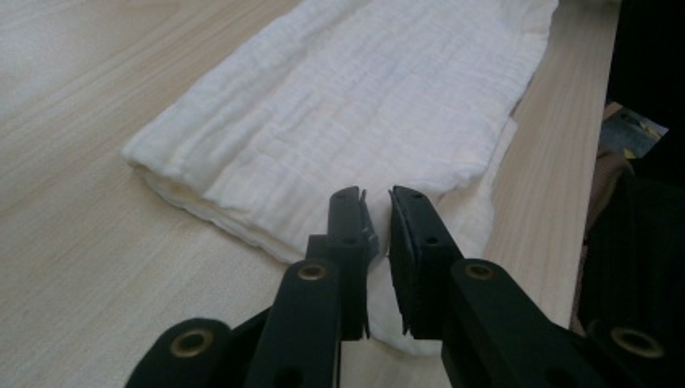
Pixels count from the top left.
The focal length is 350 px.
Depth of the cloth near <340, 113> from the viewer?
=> About 171 mm.
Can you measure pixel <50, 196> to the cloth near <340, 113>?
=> About 119 mm.
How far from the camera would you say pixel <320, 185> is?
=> About 148 mm.
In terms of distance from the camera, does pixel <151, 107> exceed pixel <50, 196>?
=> Yes.
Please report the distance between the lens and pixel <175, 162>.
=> About 137 mm.
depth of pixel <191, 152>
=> About 142 mm.
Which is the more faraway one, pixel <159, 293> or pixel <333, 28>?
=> Pixel <333, 28>.
